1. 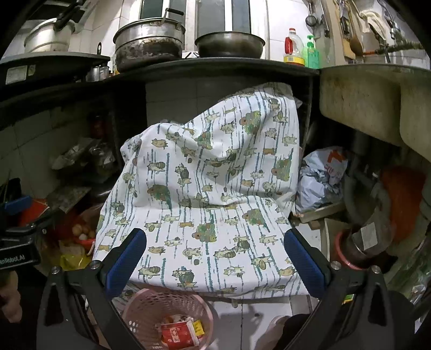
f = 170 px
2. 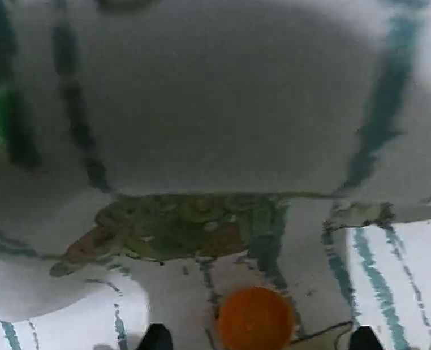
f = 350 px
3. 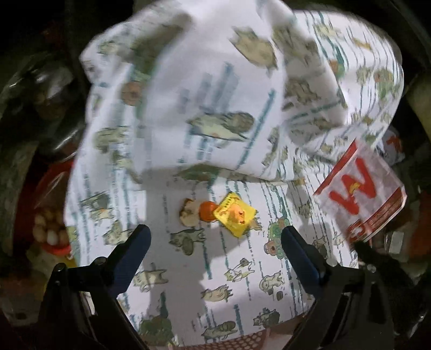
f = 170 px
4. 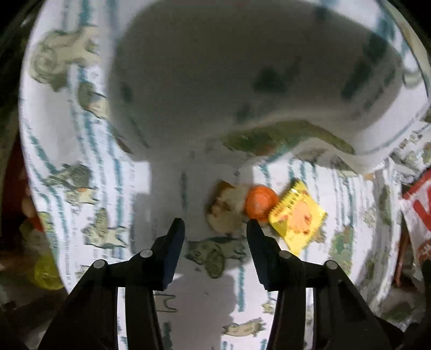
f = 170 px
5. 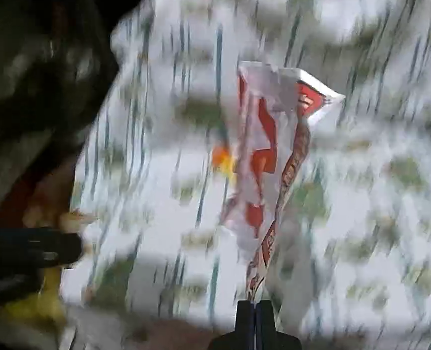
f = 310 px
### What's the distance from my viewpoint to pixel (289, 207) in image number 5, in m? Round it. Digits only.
0.37

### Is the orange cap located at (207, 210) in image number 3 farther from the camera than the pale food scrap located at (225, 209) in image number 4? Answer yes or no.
Yes

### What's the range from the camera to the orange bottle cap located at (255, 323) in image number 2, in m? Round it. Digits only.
0.13

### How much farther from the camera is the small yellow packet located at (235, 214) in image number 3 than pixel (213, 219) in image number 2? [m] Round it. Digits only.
0.15

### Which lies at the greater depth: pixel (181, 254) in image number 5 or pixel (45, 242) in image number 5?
pixel (181, 254) in image number 5

